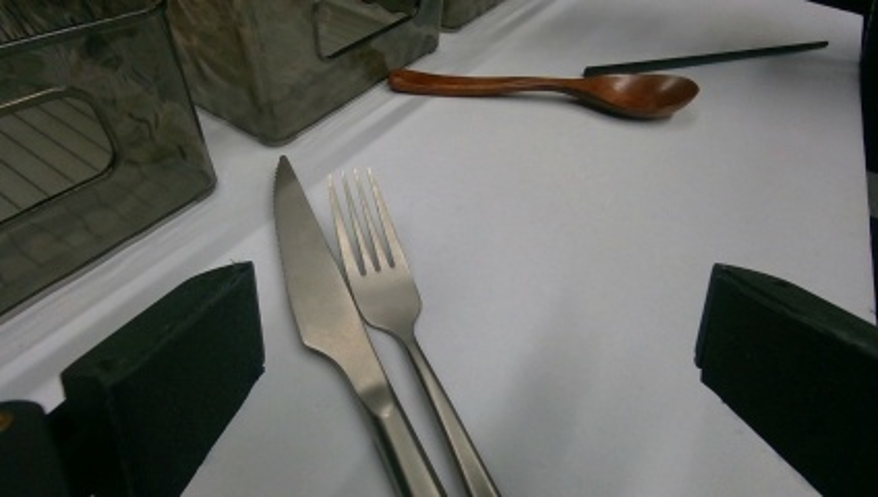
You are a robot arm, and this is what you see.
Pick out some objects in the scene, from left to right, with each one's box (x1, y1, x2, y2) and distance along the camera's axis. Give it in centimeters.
1. transparent gray plastic bin: [0, 0, 215, 315], 20.7 cm
2. transparent gray plastic bin: [168, 0, 441, 145], 19.4 cm
3. silver table knife: [273, 157, 445, 497], 15.7 cm
4. silver fork: [329, 170, 499, 497], 17.1 cm
5. brown wooden spoon: [389, 68, 700, 118], 26.1 cm
6. black chopstick: [584, 41, 828, 77], 34.6 cm

